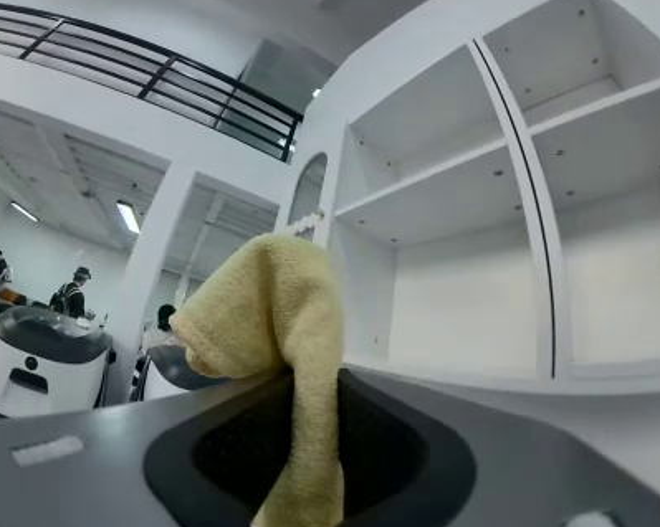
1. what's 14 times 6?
it's 84
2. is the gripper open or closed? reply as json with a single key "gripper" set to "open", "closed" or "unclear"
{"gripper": "unclear"}
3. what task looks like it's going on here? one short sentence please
it looks like a yellow cloth is being handled, maybe for wiping something.
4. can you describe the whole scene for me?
a yellow cloth sticks up in front of the camera, over a grey surface with a dark recess. behind it on the right are empty white shelves, and on the left there are people and white-and-grey machines in a bright room. a black railing runs along an upper level at the top left.
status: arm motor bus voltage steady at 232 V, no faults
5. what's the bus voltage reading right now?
232 V
6. Which is the far one, the yellow cloth @ 316,387 or the surface at 349,98? Tell me briefly.
The surface at 349,98 is deeper.
